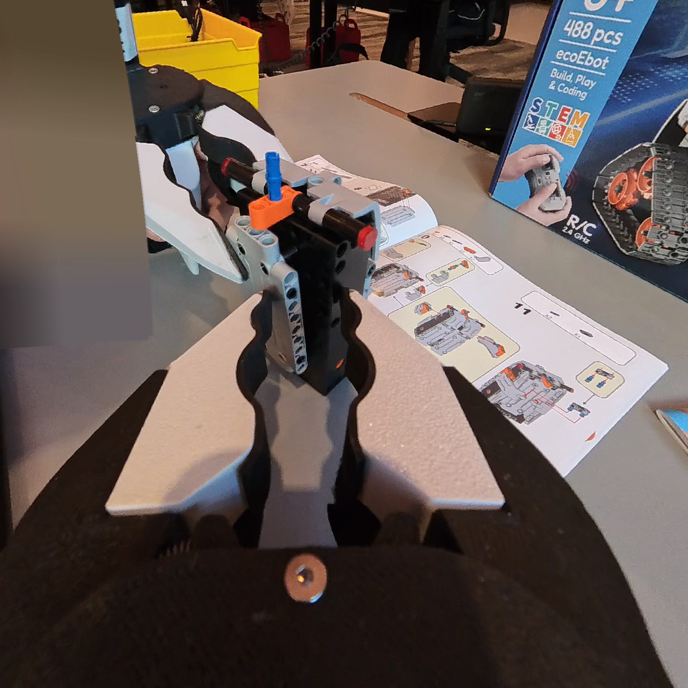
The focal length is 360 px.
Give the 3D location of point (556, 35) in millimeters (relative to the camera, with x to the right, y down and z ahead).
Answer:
(149, -221, 260)

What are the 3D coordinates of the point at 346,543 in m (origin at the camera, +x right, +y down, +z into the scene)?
(0.000, 0.086, 0.164)

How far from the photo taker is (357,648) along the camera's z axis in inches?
1.83

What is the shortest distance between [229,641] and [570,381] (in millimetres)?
234

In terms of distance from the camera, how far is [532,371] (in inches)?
9.07

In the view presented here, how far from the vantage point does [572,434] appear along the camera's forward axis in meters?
0.206

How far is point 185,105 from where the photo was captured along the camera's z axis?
0.188 meters

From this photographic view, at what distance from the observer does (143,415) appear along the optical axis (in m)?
0.078

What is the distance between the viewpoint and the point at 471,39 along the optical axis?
2.315 m

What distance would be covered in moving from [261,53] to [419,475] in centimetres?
411.1

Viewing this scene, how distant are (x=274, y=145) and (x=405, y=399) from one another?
16.2cm

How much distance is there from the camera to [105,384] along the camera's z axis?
0.203 m

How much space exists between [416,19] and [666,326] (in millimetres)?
2640

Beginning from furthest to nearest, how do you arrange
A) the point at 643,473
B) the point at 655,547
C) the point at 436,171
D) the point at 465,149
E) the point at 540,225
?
the point at 465,149 > the point at 436,171 > the point at 540,225 > the point at 643,473 > the point at 655,547

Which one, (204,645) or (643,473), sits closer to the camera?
(204,645)

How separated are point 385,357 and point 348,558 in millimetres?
53

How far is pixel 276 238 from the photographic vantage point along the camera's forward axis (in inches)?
5.16

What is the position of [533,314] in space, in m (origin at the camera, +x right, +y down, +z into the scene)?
(0.128, -0.023, 0.262)

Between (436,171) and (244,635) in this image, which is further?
(436,171)

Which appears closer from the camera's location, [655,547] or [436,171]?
[655,547]

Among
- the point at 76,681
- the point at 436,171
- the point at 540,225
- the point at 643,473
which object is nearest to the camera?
the point at 76,681

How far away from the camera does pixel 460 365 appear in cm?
22.8

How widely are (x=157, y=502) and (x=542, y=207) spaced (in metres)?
0.367
